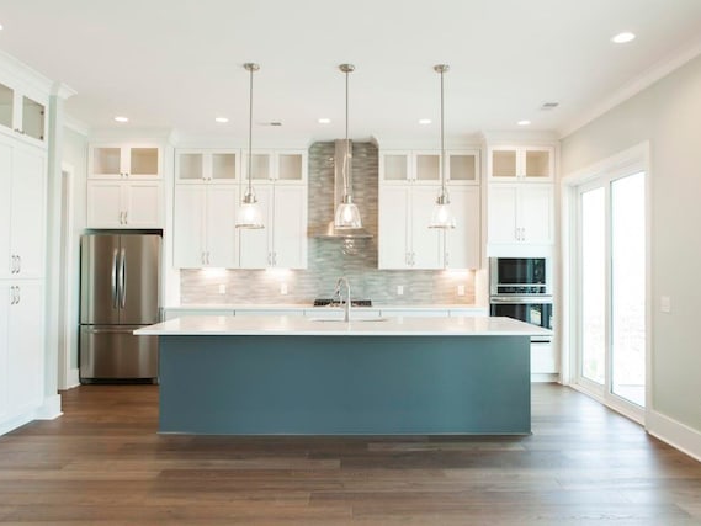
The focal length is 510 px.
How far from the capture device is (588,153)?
505cm

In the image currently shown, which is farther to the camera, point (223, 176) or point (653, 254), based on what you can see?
point (223, 176)

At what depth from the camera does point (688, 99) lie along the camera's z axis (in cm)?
354

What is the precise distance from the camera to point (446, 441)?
373 centimetres

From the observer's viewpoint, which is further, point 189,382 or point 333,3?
point 189,382

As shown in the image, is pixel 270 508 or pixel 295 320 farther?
pixel 295 320

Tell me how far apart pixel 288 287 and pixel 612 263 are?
3.61 meters

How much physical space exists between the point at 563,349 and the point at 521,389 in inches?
82.1

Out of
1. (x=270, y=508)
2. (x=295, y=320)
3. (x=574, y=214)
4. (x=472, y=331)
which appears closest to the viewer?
(x=270, y=508)

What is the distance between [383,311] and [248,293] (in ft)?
5.73

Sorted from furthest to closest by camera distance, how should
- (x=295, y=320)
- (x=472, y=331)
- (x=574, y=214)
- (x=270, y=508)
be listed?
1. (x=574, y=214)
2. (x=295, y=320)
3. (x=472, y=331)
4. (x=270, y=508)

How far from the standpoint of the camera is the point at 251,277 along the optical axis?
6.35m

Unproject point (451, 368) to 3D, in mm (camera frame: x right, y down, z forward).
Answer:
(766, 803, 3835)

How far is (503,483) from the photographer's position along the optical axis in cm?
300

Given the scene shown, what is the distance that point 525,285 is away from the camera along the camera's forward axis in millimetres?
5662

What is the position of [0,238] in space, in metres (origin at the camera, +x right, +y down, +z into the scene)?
(-2.61, -0.18, 3.87)

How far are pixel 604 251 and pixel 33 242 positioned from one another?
5.09 meters

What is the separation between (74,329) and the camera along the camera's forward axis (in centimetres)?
568

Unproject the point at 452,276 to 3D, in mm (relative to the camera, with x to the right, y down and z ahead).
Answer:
(1269, 168, 6274)

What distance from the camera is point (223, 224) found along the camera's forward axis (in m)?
6.06

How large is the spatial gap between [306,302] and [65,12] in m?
3.92

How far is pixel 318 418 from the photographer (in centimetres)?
384

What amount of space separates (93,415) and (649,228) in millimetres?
4912
